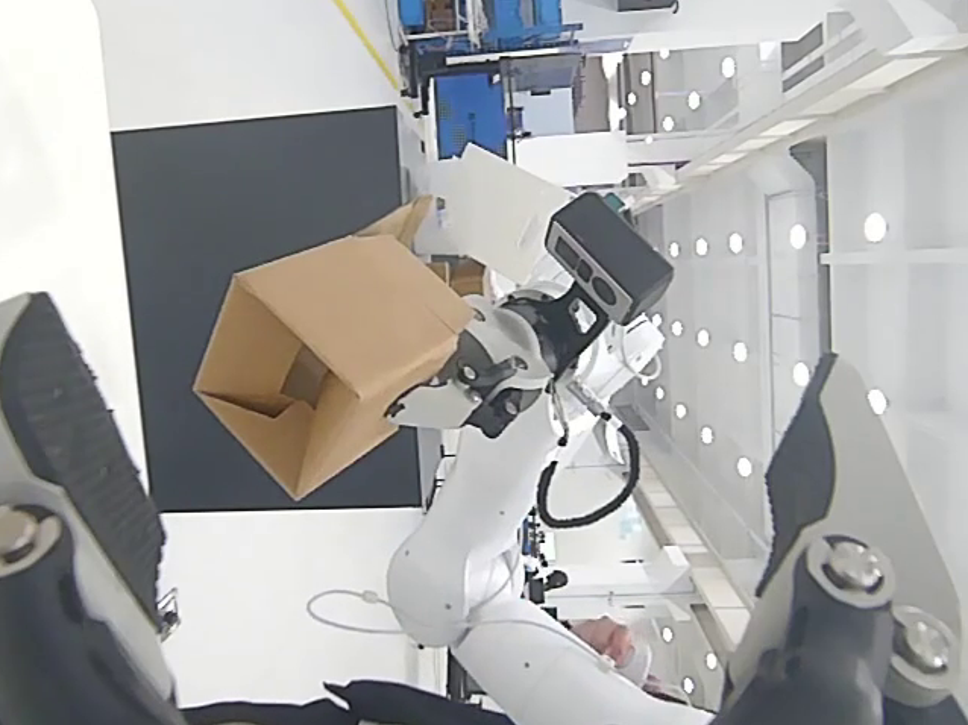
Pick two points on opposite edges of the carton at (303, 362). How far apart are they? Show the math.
Actual size ~ 13.1 cm
Opposite edges: (220, 421), (432, 271)
Size in pixels = sqrt((432 - 220)**2 + (421 - 271)**2) = 260 px
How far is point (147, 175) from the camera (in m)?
1.323
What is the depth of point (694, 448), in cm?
757.9
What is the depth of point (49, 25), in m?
0.670
